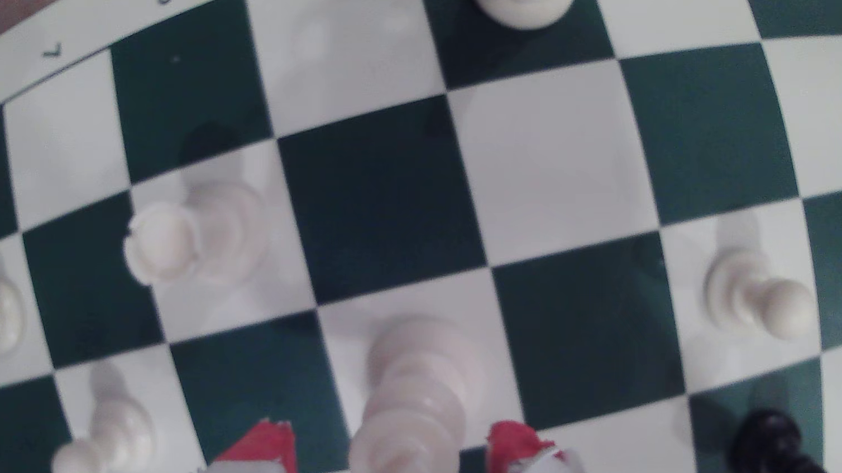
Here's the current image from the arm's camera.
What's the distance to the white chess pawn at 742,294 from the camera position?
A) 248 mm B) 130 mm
B)
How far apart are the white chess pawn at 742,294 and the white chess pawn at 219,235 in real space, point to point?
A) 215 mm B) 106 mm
B)
